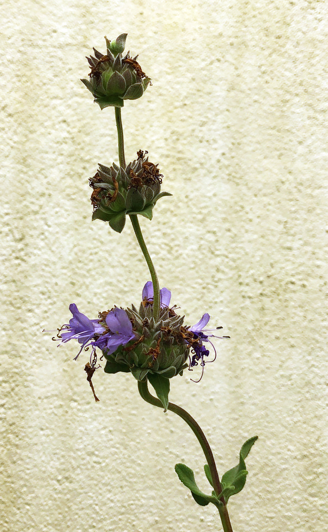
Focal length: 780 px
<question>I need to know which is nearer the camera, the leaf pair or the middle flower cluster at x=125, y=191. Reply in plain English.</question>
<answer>Of the middle flower cluster at x=125, y=191 and the leaf pair, the one nearer the lens is the middle flower cluster.</answer>
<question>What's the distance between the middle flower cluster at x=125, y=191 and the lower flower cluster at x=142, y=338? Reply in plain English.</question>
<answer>The 3D distance between the middle flower cluster at x=125, y=191 and the lower flower cluster at x=142, y=338 comes to 66 millimetres.</answer>
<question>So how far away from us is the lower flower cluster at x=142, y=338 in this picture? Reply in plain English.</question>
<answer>From where the picture was taken, the lower flower cluster at x=142, y=338 is about 344 millimetres away.</answer>
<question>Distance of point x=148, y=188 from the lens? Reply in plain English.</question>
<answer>Point x=148, y=188 is at a depth of 349 millimetres.</answer>
